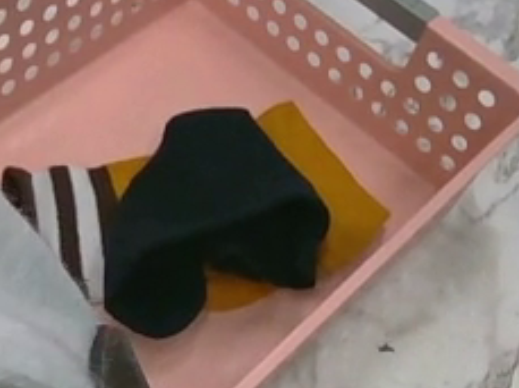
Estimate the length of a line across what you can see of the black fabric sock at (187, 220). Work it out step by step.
Real size ~ 9.1 cm
Endpoints: (105, 248), (307, 180)
Size in pixels = sqrt((307 - 105)**2 + (248 - 180)**2) = 213 px
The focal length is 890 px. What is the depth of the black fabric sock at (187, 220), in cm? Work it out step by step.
Distance = focal length * real size / size in pixels = 890 * 9.1 / 213 = 38.0 cm
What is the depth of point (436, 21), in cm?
40.5
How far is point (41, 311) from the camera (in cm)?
11.5
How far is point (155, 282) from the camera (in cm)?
37.6
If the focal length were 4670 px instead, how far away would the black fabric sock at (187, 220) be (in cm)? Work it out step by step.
Distance = focal length * real size / size in pixels = 4670 * 9.1 / 213 = 199.5 cm
